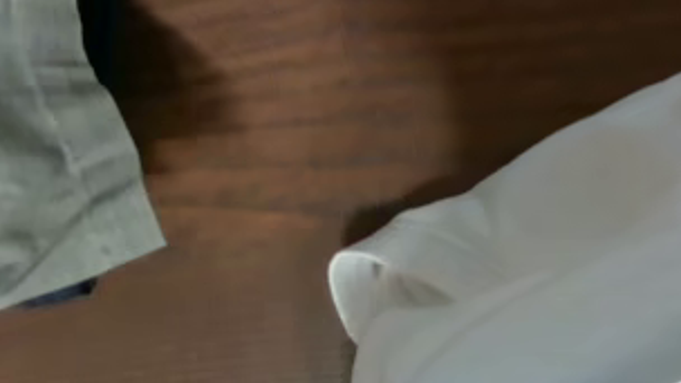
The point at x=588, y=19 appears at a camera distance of 9.9 in.
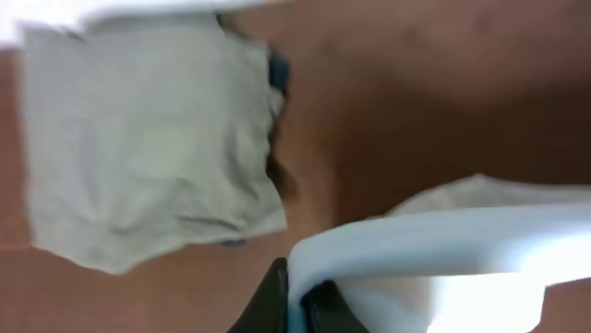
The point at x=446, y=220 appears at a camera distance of 3.6 in.
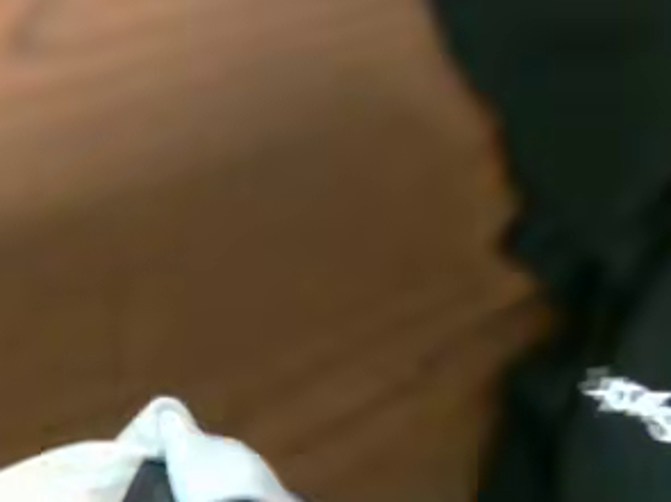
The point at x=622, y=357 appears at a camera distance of 10.7 in.
